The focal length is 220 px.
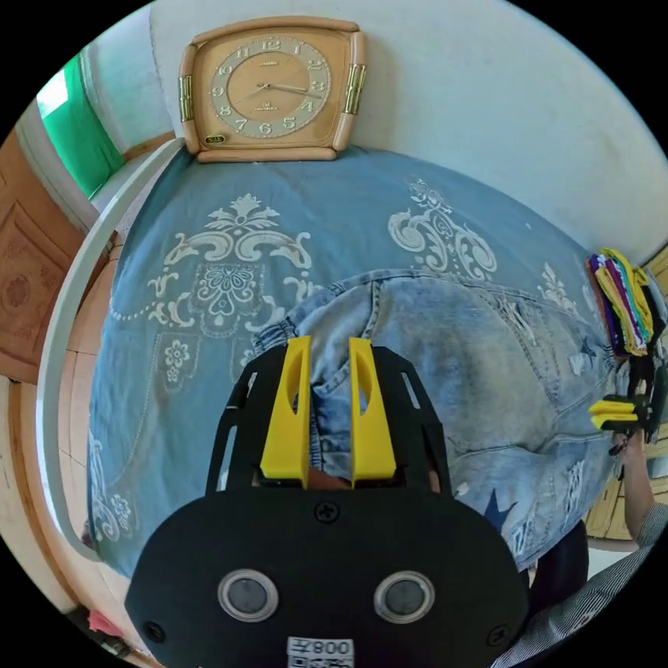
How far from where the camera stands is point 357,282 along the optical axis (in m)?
0.319

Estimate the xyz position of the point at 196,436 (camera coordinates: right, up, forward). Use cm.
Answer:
(-19.2, -14.1, 24.6)

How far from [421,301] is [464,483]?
0.295 m

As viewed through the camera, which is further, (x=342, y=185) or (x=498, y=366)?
(x=342, y=185)

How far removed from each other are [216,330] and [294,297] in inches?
5.19

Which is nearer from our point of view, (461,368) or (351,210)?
(461,368)

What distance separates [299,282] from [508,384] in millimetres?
420

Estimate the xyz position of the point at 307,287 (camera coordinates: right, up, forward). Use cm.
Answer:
(-4.2, 7.6, 34.5)

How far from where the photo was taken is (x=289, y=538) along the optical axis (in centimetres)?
3.8

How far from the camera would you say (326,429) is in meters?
0.254

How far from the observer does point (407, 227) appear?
42.2cm

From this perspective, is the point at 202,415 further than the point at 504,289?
No

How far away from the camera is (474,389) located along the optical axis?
30.4cm

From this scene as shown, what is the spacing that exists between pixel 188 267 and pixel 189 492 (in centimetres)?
37.1

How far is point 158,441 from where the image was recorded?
0.757 feet

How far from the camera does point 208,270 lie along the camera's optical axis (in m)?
0.333

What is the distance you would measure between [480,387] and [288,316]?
32.7cm

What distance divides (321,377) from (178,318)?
25.2 centimetres

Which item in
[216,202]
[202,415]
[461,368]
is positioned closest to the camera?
[202,415]

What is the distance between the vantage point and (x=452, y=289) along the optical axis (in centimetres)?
33.9

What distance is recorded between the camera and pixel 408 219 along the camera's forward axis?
0.433 m

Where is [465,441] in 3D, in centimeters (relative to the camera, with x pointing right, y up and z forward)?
(19.6, -15.4, 26.3)

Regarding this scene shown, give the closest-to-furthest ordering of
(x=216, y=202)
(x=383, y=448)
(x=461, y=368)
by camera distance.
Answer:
1. (x=383, y=448)
2. (x=461, y=368)
3. (x=216, y=202)
